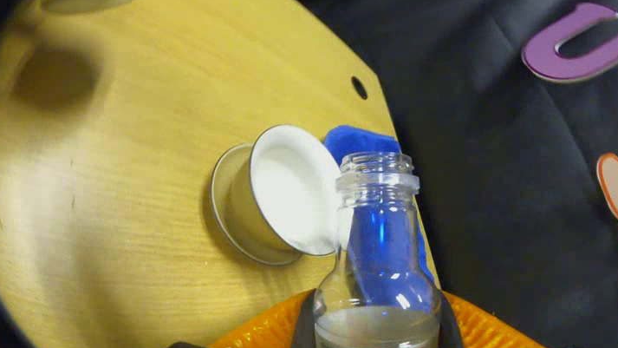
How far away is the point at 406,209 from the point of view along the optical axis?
109 millimetres

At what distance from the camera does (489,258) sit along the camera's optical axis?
385mm

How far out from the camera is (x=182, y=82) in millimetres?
233

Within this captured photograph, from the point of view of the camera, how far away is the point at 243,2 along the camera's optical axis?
342 mm

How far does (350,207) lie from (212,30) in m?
0.30

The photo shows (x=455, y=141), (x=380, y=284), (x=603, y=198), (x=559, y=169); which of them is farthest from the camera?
(x=455, y=141)

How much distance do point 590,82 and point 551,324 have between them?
1.671 feet

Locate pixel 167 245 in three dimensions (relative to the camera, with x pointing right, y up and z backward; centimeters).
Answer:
(-10.5, -5.5, -17.4)

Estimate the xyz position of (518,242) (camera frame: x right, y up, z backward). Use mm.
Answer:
(341, -134, -347)

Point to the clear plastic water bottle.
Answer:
[374,310]

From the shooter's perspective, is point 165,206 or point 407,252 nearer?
point 407,252

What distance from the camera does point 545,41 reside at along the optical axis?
0.35 metres

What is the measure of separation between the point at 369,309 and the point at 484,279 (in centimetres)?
42.7

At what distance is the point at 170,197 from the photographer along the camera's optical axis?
0.19 meters

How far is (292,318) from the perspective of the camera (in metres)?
0.11

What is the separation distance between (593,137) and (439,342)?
473mm

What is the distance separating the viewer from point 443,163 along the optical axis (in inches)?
19.85

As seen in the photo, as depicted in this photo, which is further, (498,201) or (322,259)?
(498,201)
